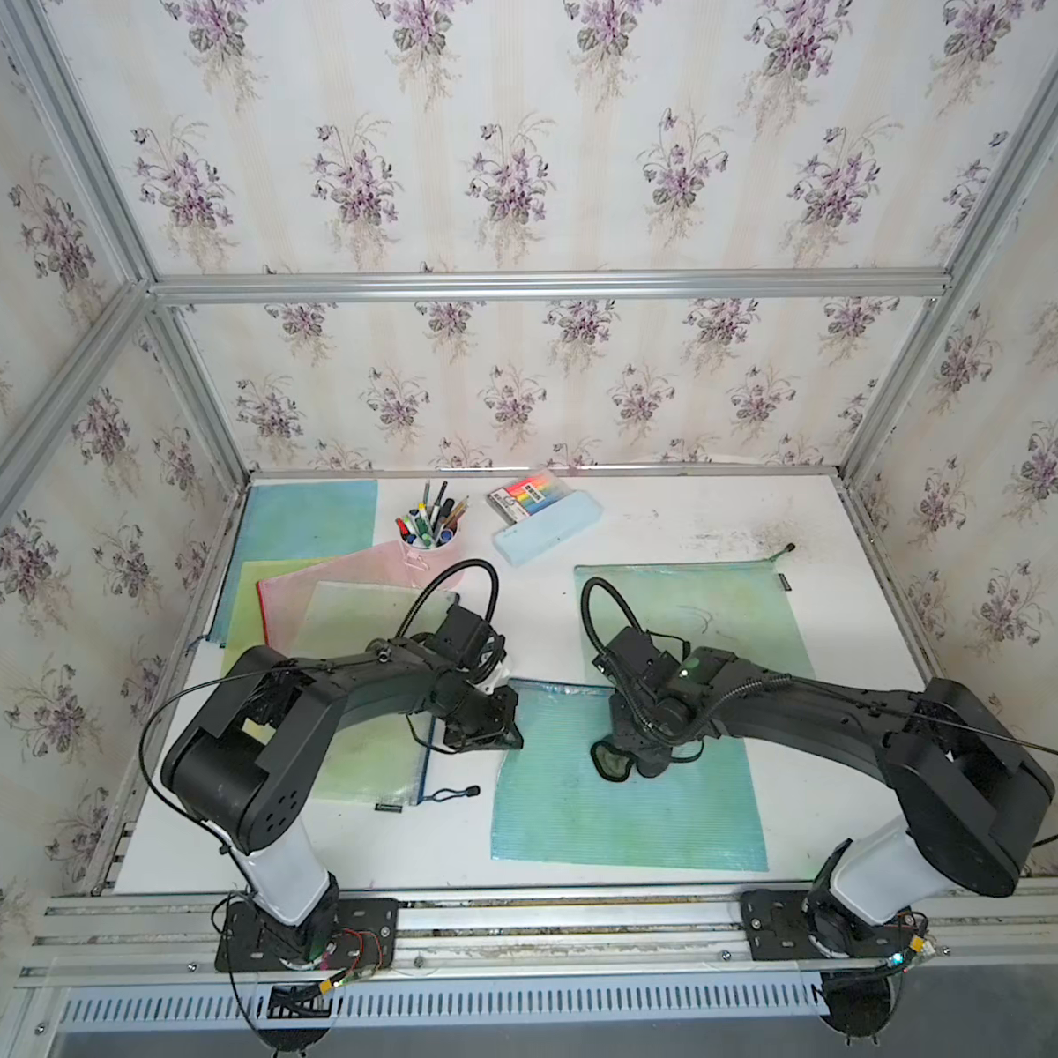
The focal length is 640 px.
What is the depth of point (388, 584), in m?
1.05
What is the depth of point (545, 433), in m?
1.22
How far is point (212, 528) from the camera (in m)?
1.18
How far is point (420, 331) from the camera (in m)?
1.06
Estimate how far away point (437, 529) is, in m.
1.01
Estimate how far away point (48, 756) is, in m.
0.78
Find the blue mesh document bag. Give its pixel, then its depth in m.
(279, 522), 1.160 m
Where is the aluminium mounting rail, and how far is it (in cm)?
(1009, 932), 76.2 cm
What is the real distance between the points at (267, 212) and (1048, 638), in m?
1.21
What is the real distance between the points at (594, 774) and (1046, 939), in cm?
55.0
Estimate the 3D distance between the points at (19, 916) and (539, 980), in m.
0.59
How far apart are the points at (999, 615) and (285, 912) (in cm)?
98.9
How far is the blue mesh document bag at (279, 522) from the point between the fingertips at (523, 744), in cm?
60.5
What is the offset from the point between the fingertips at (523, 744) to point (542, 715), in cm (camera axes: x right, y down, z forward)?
2.7, -3.3, 2.5
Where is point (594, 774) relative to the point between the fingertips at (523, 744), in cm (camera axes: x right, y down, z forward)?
9.7, 3.4, -2.1
